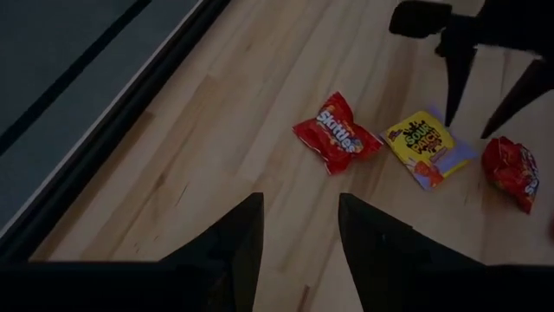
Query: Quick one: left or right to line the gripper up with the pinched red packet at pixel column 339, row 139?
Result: right
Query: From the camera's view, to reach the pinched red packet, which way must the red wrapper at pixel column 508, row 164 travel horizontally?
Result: left
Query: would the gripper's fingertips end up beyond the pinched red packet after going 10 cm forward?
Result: nope
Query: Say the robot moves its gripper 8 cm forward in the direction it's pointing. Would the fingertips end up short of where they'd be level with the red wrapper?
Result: yep
